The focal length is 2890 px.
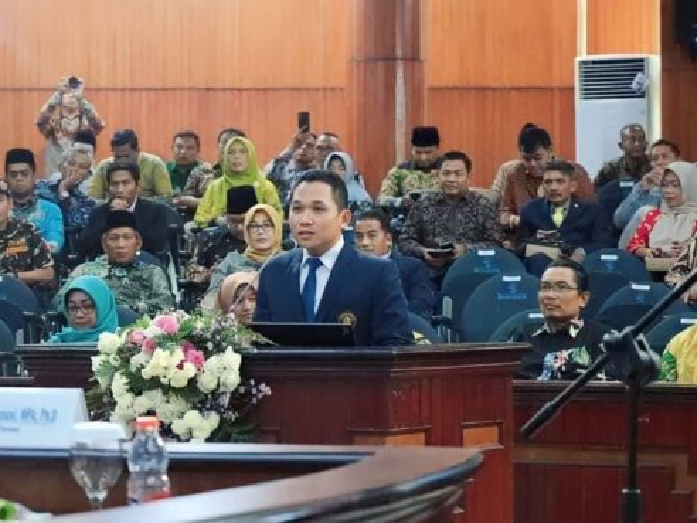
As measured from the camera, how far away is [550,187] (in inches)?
633

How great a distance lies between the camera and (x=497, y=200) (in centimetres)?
1818

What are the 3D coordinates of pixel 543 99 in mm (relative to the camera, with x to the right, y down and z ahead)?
(1676, -1390, 24890)

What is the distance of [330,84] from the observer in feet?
81.5

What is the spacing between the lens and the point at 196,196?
63.1 feet

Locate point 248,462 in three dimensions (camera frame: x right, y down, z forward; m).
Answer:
(-0.19, 0.39, 5.58)

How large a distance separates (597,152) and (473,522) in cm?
1583

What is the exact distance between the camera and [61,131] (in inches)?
860

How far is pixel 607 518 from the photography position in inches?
379

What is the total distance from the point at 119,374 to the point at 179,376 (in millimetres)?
211

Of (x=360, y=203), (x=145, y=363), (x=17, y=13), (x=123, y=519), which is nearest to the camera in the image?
(x=123, y=519)

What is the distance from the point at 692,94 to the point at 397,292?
15229 mm

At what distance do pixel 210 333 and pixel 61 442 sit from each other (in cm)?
206

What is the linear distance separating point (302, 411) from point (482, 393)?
1.97 ft

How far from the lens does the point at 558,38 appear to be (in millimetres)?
24914

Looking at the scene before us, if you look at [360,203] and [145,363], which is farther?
[360,203]

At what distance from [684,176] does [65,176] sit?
529 cm

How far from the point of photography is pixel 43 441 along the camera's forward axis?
5.78 metres

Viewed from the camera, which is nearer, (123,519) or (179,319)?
(123,519)

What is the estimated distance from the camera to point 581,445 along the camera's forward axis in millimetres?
9754

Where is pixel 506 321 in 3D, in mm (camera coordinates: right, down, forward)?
(699, 263, 12795)

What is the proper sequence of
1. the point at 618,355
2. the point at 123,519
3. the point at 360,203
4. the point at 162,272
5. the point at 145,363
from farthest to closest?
the point at 360,203 → the point at 162,272 → the point at 145,363 → the point at 618,355 → the point at 123,519
